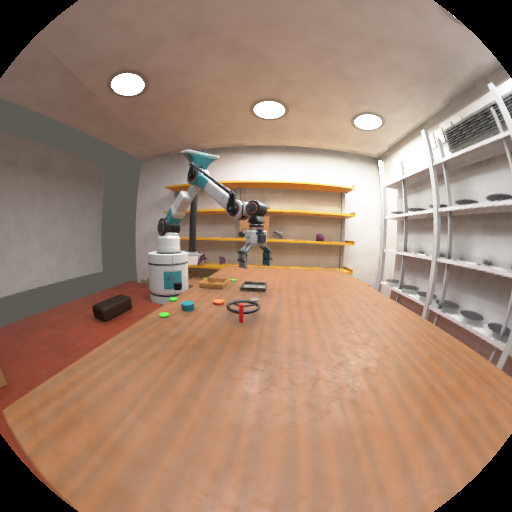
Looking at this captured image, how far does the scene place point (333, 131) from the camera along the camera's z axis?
2.475 metres

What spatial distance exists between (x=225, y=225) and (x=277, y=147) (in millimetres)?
1880

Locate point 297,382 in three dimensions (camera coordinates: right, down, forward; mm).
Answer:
(93, 282, 346)

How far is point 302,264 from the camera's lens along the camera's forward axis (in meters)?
3.472

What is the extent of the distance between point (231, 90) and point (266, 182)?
1.620 meters

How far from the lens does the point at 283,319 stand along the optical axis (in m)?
0.693

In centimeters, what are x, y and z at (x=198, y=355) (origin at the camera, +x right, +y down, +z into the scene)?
(-15.3, 26.5, 43.7)

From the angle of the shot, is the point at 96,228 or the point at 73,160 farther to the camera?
the point at 96,228

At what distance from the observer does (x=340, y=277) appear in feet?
4.800

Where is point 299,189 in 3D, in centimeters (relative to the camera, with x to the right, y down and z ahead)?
(81.9, -125.2, 332.1)

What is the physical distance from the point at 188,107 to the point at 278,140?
176.8cm

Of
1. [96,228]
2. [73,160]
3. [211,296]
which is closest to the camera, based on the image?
[211,296]

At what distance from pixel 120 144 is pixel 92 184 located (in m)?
2.629

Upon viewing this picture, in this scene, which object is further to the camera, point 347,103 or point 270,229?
point 270,229

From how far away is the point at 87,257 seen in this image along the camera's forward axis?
4018 millimetres

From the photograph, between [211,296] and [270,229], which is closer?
[211,296]

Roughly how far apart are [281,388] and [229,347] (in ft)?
0.683

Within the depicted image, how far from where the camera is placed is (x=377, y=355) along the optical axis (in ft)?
1.325

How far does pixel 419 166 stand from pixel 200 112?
3176 millimetres

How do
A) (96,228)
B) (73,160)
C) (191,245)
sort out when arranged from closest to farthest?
(191,245) → (73,160) → (96,228)

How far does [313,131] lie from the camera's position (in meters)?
2.588

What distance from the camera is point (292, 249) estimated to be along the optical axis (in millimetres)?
3462

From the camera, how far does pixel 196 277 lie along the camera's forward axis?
348.1 centimetres
